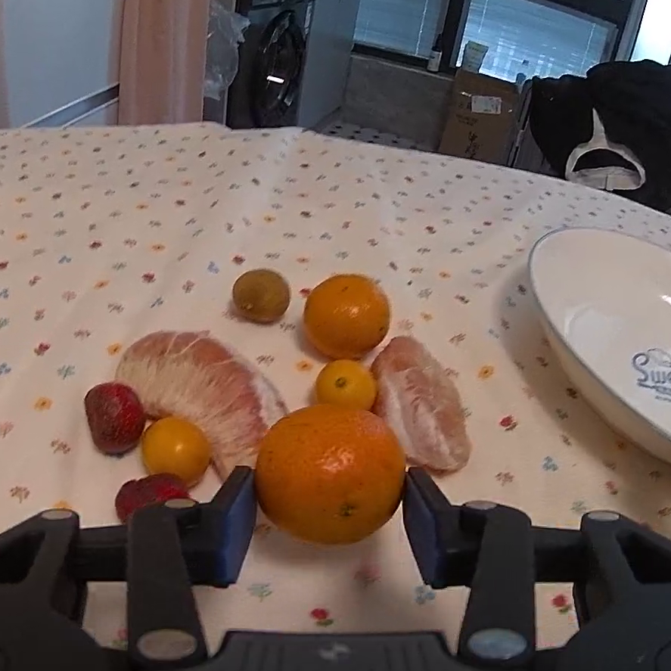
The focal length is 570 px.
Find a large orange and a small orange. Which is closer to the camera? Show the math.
Large orange: pixel (331, 467), depth ≈ 13.9 cm
Small orange: pixel (348, 307), depth ≈ 25.0 cm
Comparison: 13.9 < 25.0
Closer to the camera: large orange
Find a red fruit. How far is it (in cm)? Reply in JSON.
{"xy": [113, 406], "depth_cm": 19.4}
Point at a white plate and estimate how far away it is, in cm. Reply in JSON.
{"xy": [655, 341], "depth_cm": 31.4}
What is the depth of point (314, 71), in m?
2.15
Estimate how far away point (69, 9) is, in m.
0.80
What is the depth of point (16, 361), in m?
0.23
